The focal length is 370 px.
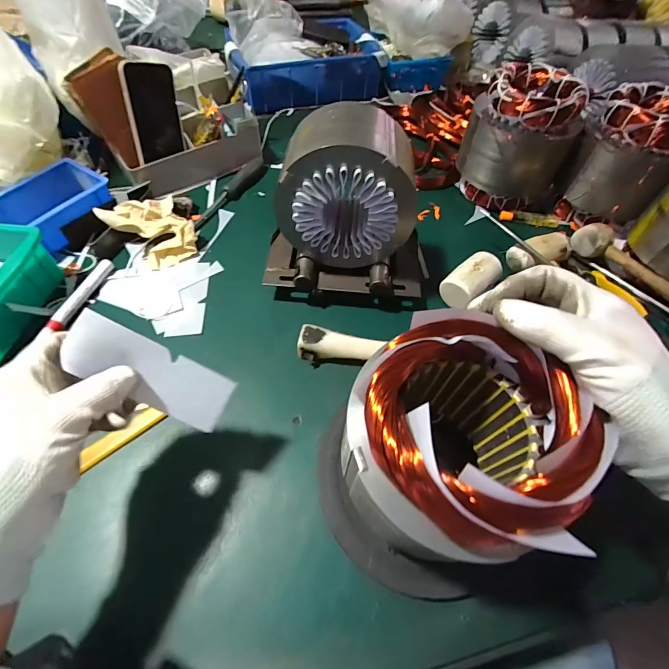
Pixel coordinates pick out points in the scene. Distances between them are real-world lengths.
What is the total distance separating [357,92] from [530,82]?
36.6 centimetres

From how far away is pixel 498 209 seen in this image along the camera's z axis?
0.597 meters

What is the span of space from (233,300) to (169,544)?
0.917 feet

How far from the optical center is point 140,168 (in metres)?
0.549

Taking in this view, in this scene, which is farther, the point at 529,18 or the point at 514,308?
the point at 529,18

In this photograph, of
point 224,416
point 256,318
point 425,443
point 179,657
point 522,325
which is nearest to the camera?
point 425,443

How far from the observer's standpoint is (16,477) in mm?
199

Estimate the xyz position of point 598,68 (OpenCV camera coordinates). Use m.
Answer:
(0.469, -0.472, 0.651)

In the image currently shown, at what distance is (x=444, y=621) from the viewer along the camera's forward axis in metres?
0.294

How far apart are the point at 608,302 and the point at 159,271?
1.637 ft

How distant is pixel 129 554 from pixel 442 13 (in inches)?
39.56

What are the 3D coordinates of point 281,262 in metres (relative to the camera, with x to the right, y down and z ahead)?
(-0.069, -0.094, 0.477)

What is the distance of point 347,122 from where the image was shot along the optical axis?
0.388 meters

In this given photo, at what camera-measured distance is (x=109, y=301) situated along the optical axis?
47.2 centimetres

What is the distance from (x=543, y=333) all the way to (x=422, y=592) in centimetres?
23.8

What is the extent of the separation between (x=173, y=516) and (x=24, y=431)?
17.0cm

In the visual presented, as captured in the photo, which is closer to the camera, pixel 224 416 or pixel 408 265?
pixel 224 416

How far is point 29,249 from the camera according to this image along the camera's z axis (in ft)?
1.395

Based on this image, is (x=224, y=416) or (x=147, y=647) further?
(x=224, y=416)

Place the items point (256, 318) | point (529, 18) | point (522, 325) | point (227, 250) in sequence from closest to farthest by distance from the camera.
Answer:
1. point (522, 325)
2. point (256, 318)
3. point (227, 250)
4. point (529, 18)

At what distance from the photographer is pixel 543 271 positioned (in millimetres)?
236

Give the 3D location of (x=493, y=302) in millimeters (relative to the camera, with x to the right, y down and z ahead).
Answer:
(100, -20, 230)

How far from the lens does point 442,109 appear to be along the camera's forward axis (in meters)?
0.738
